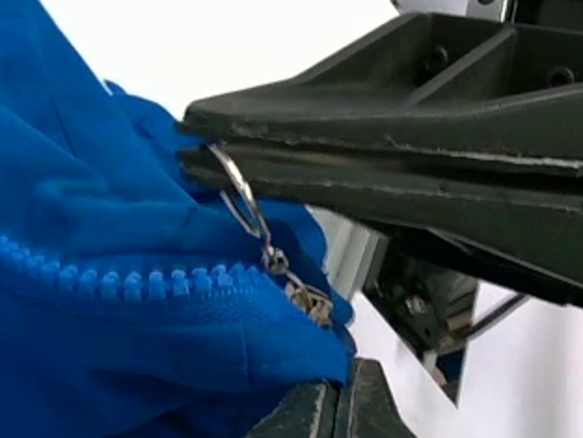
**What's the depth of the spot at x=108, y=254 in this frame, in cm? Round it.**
around 25 centimeters

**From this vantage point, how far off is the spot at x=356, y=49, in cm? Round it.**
around 16 centimeters

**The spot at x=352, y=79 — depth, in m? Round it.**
around 0.15 meters

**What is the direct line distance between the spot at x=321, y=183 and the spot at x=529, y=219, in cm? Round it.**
around 4 centimeters

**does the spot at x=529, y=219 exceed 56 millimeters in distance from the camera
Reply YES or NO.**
YES

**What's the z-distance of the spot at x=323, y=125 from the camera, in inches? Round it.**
around 5 inches

